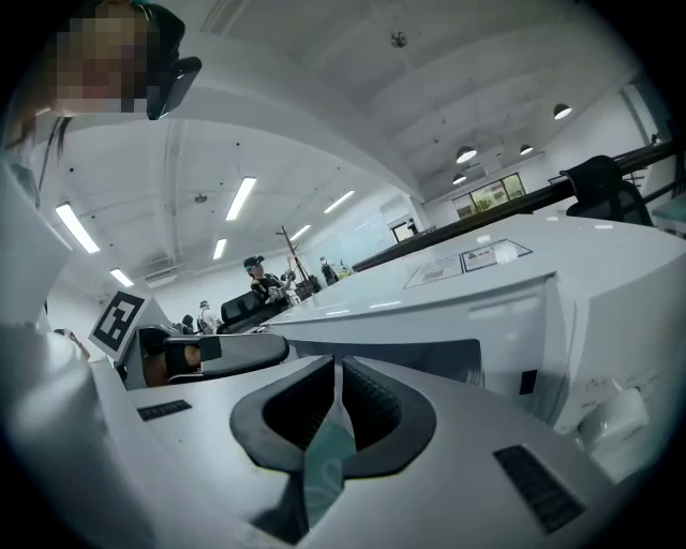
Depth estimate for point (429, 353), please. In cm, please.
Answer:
28.2 centimeters
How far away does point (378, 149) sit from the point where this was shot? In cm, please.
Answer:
214.3 centimeters
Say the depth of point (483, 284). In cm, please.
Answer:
6.4 centimeters
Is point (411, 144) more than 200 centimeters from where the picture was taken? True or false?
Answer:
true
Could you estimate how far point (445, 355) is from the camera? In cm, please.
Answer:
25.4 centimeters
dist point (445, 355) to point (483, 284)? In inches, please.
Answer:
10.6 inches
